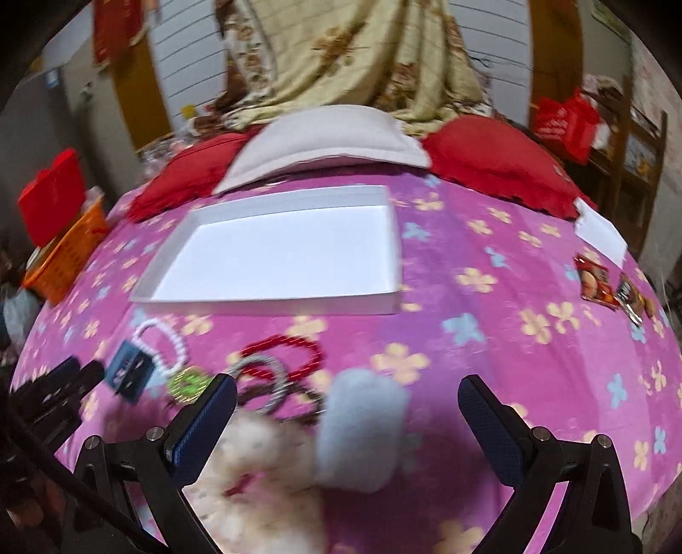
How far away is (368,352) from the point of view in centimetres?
22.3

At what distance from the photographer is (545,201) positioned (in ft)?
1.09

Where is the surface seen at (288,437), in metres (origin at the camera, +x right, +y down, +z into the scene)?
(-0.036, 0.089, 0.155)

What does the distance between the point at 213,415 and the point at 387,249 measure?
0.26 m

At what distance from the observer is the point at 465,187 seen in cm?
39.8

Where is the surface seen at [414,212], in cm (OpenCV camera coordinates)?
(10.1, -12.9, 35.2)

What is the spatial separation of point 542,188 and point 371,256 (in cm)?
35.2

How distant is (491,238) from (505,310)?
12.1 centimetres

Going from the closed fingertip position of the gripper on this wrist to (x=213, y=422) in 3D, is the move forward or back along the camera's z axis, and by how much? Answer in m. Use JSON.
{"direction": "back", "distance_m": 0.046}

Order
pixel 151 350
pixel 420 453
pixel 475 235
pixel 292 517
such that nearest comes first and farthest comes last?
pixel 292 517 → pixel 420 453 → pixel 151 350 → pixel 475 235

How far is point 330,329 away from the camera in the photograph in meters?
0.24

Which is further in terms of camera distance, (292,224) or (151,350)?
(292,224)

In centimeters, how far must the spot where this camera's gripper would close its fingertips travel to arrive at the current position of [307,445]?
7.1

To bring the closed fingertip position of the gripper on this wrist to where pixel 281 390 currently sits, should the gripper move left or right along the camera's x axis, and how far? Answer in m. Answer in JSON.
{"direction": "left", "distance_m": 0.050}

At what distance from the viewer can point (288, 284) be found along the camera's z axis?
0.932 feet

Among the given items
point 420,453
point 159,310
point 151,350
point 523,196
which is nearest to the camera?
point 420,453

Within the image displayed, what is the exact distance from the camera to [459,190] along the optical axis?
0.39 metres

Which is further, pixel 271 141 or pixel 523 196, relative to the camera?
pixel 271 141

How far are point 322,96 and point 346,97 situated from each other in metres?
0.09

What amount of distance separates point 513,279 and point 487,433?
0.780ft

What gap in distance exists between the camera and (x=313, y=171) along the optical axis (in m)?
0.49

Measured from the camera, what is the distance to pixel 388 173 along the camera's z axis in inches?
17.53

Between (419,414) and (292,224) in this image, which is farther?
(292,224)

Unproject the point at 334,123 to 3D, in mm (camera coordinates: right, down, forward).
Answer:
(-17, -345, 421)

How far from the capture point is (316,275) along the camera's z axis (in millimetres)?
289

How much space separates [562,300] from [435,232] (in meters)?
0.19

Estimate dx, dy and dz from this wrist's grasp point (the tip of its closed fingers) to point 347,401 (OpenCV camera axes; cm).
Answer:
(0.2, 2.6, 3.1)
